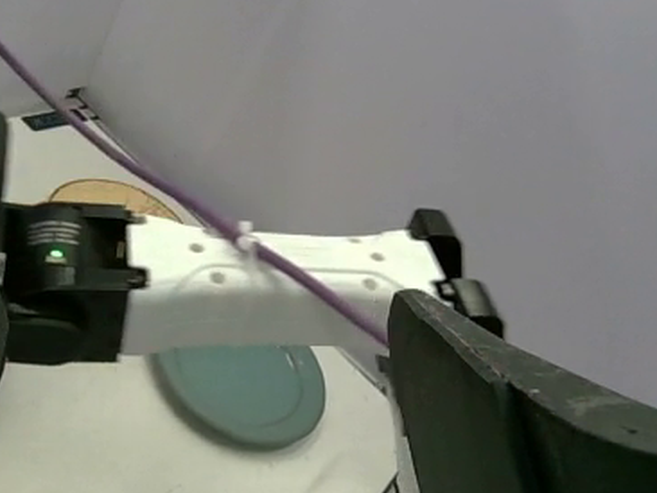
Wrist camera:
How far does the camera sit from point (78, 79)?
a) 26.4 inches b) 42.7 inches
b) 42.7 inches
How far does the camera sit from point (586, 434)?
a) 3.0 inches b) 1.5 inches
a) 3.0 inches
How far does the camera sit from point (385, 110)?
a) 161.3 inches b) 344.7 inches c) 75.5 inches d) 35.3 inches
d) 35.3 inches
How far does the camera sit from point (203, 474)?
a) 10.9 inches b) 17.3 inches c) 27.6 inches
c) 27.6 inches
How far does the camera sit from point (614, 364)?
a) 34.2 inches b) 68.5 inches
a) 34.2 inches
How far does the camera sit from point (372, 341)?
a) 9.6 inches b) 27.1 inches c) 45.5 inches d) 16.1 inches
d) 16.1 inches
